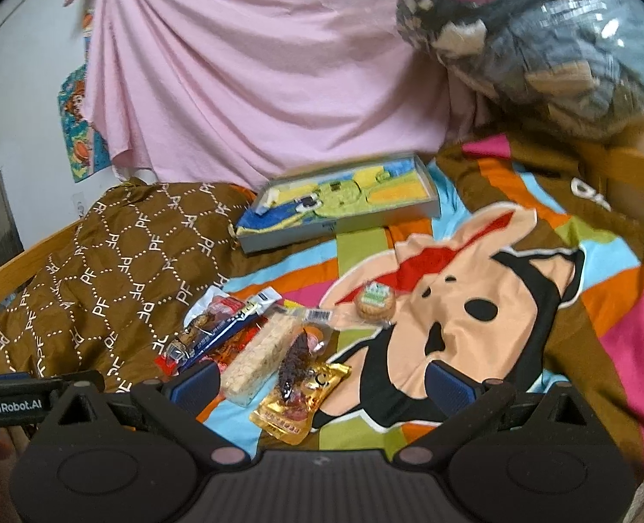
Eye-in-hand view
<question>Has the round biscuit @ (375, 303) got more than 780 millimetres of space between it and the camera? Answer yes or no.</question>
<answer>No.</answer>
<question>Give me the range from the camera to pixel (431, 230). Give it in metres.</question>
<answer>0.487 metres.</answer>
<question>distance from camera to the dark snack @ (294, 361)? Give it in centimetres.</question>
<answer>32.1 centimetres.</answer>
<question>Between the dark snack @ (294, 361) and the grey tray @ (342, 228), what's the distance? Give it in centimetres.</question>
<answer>26.4 centimetres.</answer>
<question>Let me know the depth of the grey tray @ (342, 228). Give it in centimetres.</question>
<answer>52.3 centimetres.</answer>
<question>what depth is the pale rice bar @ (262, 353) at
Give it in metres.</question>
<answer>0.338 metres.</answer>
